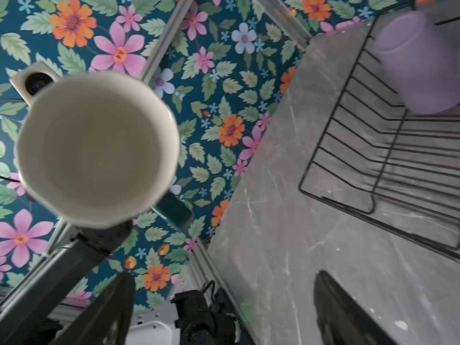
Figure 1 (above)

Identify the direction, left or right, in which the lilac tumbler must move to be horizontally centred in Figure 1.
left
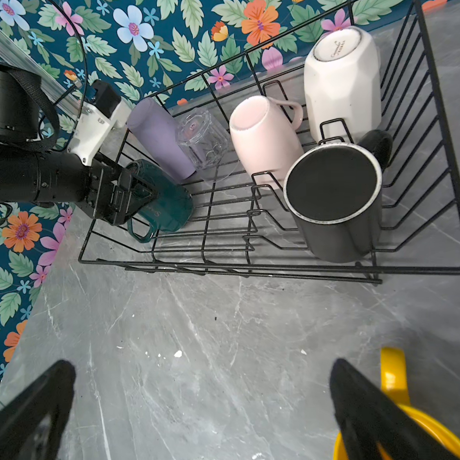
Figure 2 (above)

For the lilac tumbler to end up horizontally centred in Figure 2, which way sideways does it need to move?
right
